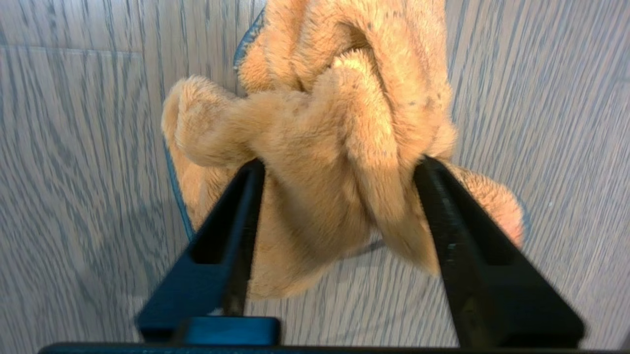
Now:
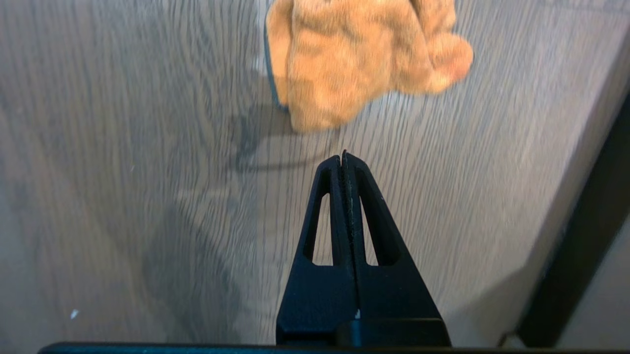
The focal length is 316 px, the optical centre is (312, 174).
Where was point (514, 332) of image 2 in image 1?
out of view
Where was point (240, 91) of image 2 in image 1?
[137, 225]
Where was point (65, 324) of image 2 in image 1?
out of view
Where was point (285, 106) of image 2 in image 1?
hidden
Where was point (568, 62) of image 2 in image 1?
out of view
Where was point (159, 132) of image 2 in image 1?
[15, 287]
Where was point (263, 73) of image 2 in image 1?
[170, 198]
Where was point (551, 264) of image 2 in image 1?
out of view
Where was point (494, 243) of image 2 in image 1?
out of view
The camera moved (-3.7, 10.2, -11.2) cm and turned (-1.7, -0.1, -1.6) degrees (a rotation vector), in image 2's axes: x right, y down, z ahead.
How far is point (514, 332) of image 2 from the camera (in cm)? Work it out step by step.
Same point in image 1: out of view, so can't triangulate
Depth by eye ≈ 44.3 cm
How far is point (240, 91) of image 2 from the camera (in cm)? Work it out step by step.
Same point in image 1: (137, 225)
Lens distortion: small
Corrected for the turn = (137, 225) rotated by (1.7, 0.1, 1.6) degrees = (137, 211)
Disparity in y = 211 - 91 = 120 px
Pixels from centre = 211 - 174 = 37 px
Depth = (focal length * move down - pixels from centre * move ahead) / disparity = (316 * 10.2 - 37 * (-11.2)) / 120 = (3223.2 - (-414.4)) / 120 = 3637.6 / 120 = 30.3 cm
